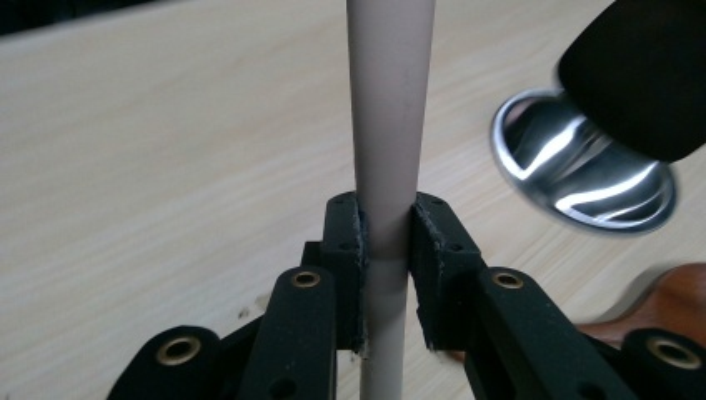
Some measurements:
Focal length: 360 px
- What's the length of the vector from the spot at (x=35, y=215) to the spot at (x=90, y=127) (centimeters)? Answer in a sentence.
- Between the spot at (x=35, y=215) and the spot at (x=90, y=127), the distance is 7.3 centimeters.
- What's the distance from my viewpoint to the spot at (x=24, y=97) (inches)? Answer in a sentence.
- Relative to the camera, the spot at (x=24, y=97) sits at a depth of 10.5 inches.
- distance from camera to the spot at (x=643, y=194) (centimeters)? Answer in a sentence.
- Seen from the camera, the spot at (x=643, y=194) lies at a depth of 26.8 centimeters.
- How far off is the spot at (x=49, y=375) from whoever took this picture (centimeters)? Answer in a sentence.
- The spot at (x=49, y=375) has a depth from the camera of 17.7 centimeters.
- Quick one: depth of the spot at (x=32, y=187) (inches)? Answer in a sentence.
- The camera sees the spot at (x=32, y=187) at a depth of 9.0 inches.
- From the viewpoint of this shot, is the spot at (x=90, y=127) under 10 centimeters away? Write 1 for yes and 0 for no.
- 0
